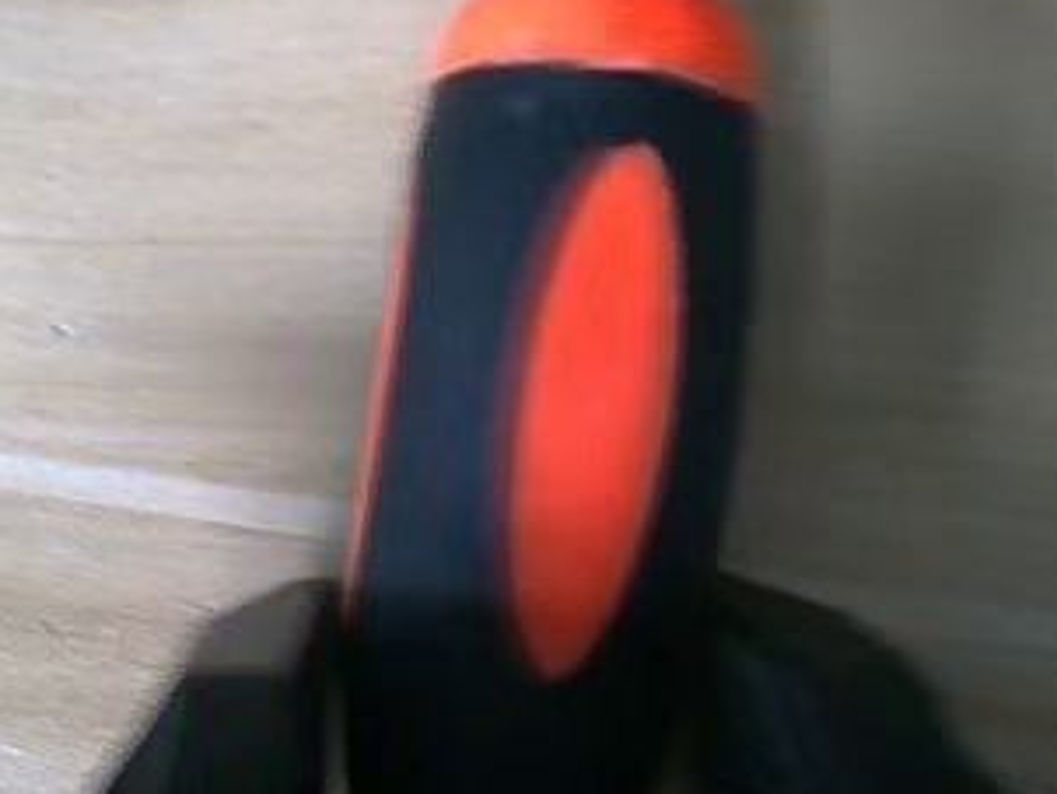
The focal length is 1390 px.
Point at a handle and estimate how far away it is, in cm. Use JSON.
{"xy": [558, 372], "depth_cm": 8.7}
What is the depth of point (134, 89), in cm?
11.7
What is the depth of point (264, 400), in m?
0.114
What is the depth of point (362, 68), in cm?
11.5
